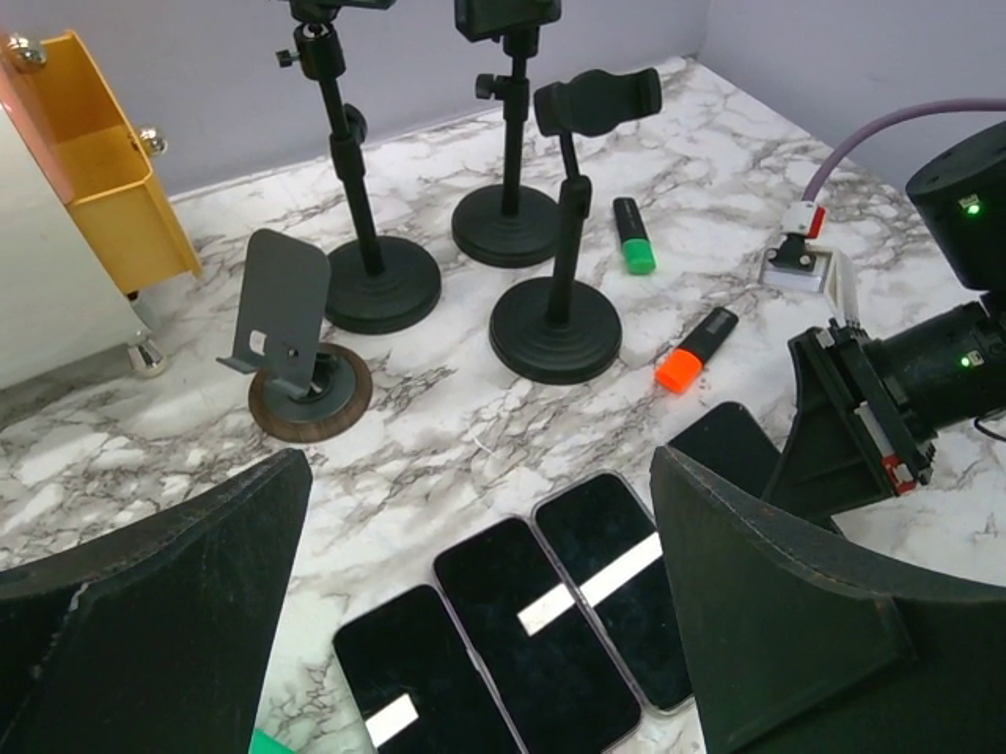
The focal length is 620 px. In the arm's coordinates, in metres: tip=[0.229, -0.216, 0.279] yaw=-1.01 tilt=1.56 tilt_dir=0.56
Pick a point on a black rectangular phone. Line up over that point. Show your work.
Black rectangular phone: at (568, 698)
Where the gripper would land: (473, 703)
Offset right in the picture ≈ 0.054 m
Offset up in the picture ≈ 0.004 m
Picture right, in the arm's axes = (cos(yaw), sin(yaw)) = (cos(-1.01), sin(-1.01)) = (0.532, -0.847)
Picture up, in the arm's axes = (-sin(yaw), cos(yaw)) = (0.847, 0.532)
Move = offset right × picture right + offset up × picture up = 0.054 × (0.532, -0.847) + 0.004 × (0.847, 0.532) = (0.032, -0.044) m
Target = tip + move = (0.229, -0.216) + (0.032, -0.044) = (0.261, -0.260) m
Length of the move = √(0.032² + (-0.044)²) = 0.054 m
Lined up already (within 0.02 m)? 0.054 ≥ 0.02, so no
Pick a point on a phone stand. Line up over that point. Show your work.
Phone stand: at (554, 325)
Where the gripper would land: (473, 703)
Offset right in the picture ≈ 0.056 m
Offset up in the picture ≈ 0.280 m
Picture right, in the arm's axes = (cos(yaw), sin(yaw)) = (cos(-1.01), sin(-1.01)) = (0.532, -0.847)
Picture up, in the arm's axes = (-sin(yaw), cos(yaw)) = (0.847, 0.532)
Move = offset right × picture right + offset up × picture up = 0.056 × (0.532, -0.847) + 0.280 × (0.847, 0.532) = (0.267, 0.102) m
Target = tip + move = (0.229, -0.216) + (0.267, 0.102) = (0.496, -0.114) m
Length of the move = √(0.267² + 0.102²) = 0.286 m
Lined up already (within 0.02 m)? 0.286 ≥ 0.02, so no
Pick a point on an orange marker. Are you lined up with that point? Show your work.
Orange marker: at (686, 362)
Where the gripper would land: (473, 703)
Offset right in the picture ≈ 0.162 m
Offset up in the picture ≈ 0.249 m
Picture right, in the arm's axes = (cos(yaw), sin(yaw)) = (cos(-1.01), sin(-1.01)) = (0.532, -0.847)
Picture up, in the arm's axes = (-sin(yaw), cos(yaw)) = (0.847, 0.532)
Move = offset right × picture right + offset up × picture up = 0.162 × (0.532, -0.847) + 0.249 × (0.847, 0.532) = (0.297, -0.005) m
Target = tip + move = (0.229, -0.216) + (0.297, -0.005) = (0.526, -0.221) m
Length of the move = √(0.297² + (-0.005)²) = 0.297 m
Lined up (within 0.02 m)? 0.297 ≥ 0.02, so no
